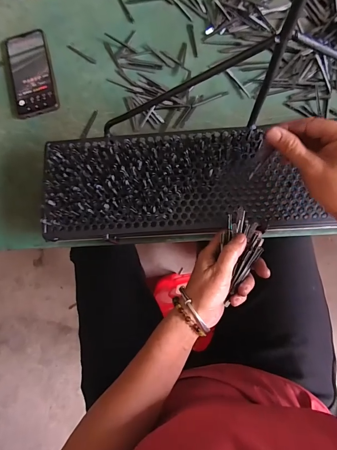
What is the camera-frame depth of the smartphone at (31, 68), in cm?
51.4
